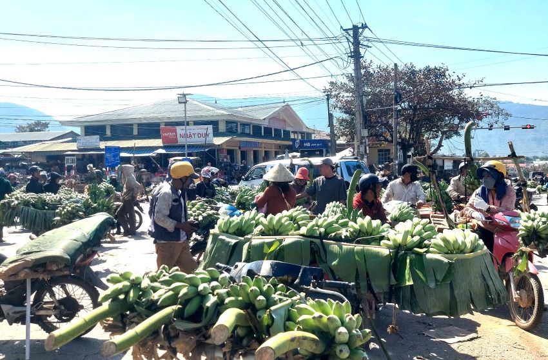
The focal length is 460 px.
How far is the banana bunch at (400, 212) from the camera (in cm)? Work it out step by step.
Opposite edges: (388, 217), (414, 210)
Physical span ≈ 35.5 cm
Apparent span = √((414 − 388)² + (217 − 210)²) = 27 px
Distance = focal length × physical span ÷ apparent span = 460 × 35.5 ÷ 27 = 604.8 cm
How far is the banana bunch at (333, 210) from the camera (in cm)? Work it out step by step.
Opposite edges: (319, 214), (346, 213)
Physical span ≈ 35.1 cm
Apparent span = √((346 − 319)² + (214 − 213)²) = 27 px
Distance = focal length × physical span ÷ apparent span = 460 × 35.1 ÷ 27 = 598.0 cm
